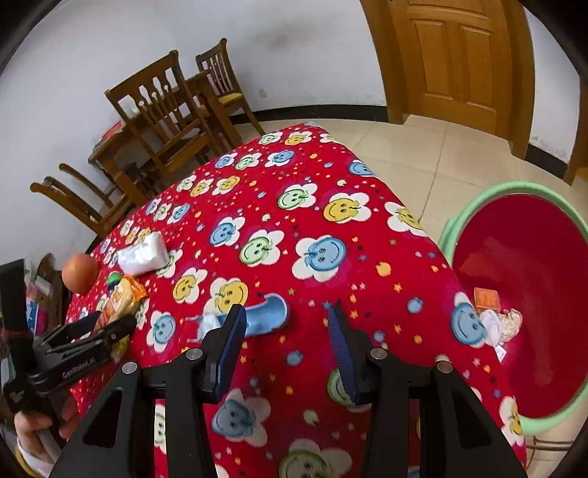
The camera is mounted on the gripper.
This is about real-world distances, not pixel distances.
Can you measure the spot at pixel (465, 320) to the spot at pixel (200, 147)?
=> 51.0 in
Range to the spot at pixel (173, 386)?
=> 2.1 in
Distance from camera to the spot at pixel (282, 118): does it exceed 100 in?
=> no
